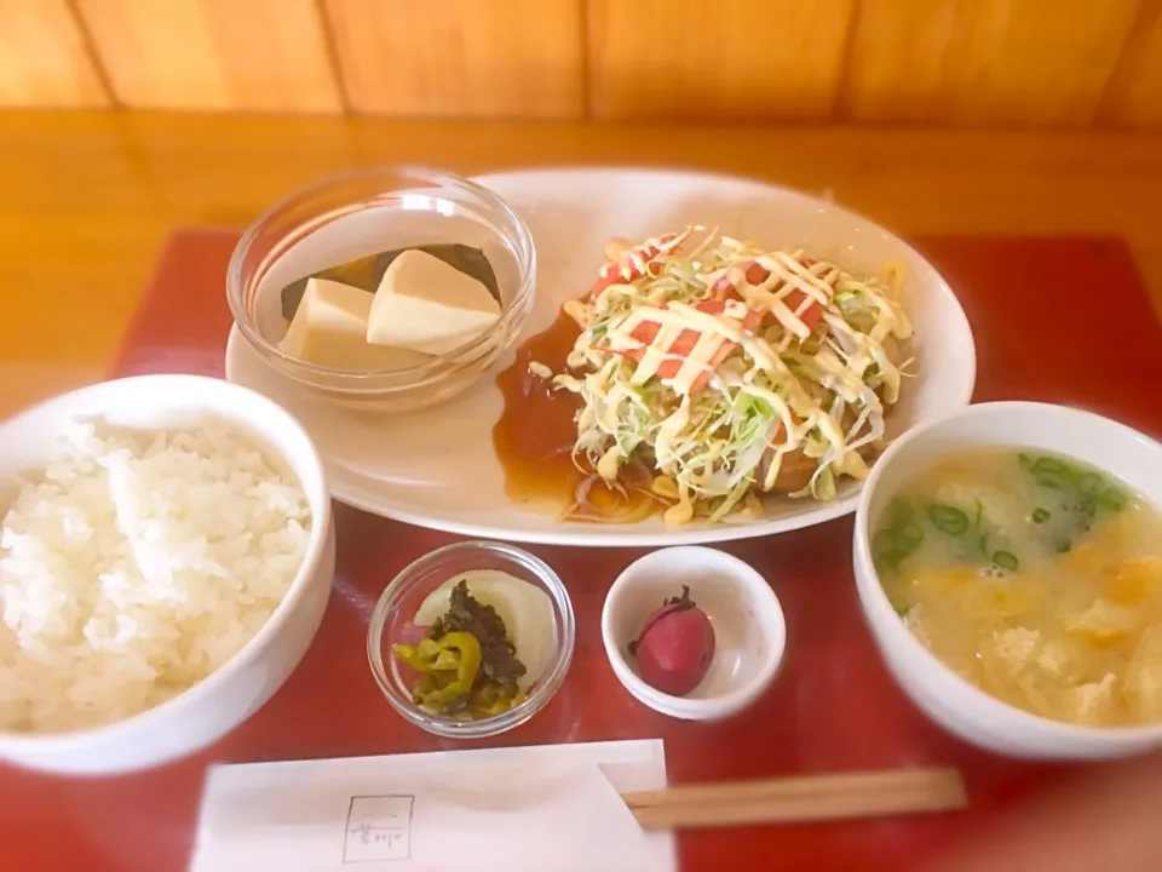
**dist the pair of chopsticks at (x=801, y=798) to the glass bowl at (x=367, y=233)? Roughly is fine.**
28 centimeters.

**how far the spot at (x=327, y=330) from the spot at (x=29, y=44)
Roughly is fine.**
24 centimeters.

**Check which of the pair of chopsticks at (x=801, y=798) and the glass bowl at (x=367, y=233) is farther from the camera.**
The glass bowl.

